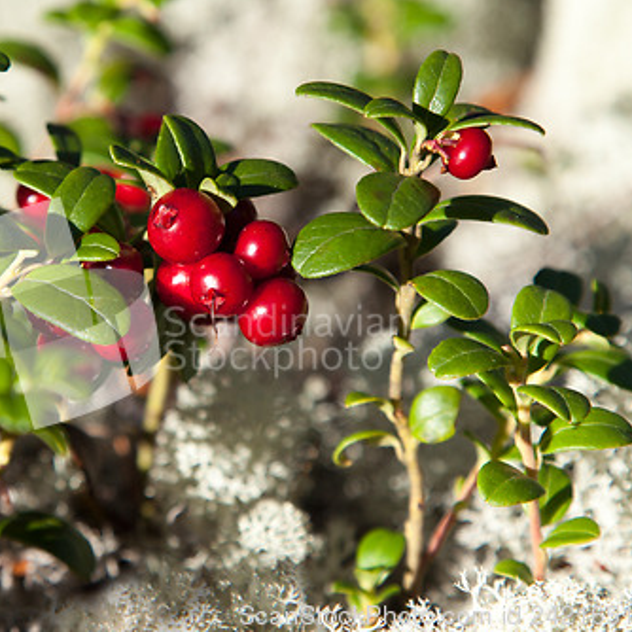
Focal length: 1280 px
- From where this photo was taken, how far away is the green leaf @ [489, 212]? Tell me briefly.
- Approximately 13.4cm.
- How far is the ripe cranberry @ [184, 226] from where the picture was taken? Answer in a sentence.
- The depth is 12.6cm.
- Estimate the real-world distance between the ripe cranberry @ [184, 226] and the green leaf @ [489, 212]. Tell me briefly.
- Looks like 3.3cm.
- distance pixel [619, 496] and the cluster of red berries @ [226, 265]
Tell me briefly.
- Close to 6.6cm.
